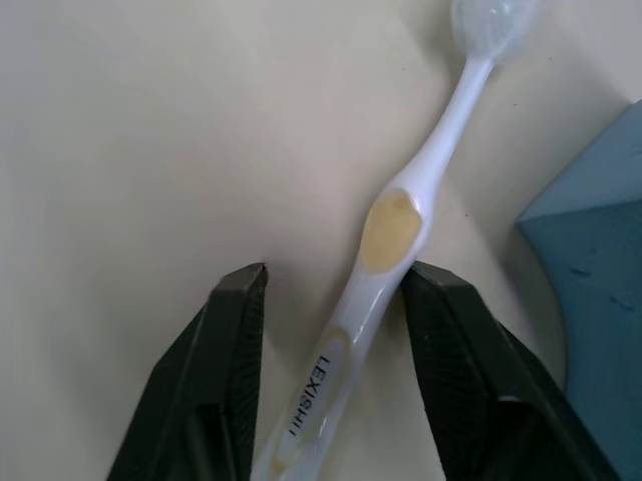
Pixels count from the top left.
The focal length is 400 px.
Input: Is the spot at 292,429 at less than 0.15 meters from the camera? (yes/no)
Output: yes
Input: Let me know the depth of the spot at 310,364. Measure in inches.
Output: about 3.8 inches
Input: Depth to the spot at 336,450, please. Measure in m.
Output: about 0.094 meters
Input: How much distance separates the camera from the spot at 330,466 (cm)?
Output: about 9.5 centimeters
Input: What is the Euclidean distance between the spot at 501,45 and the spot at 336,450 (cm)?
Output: about 10.7 centimeters
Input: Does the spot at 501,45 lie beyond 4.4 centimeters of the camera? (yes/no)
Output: yes
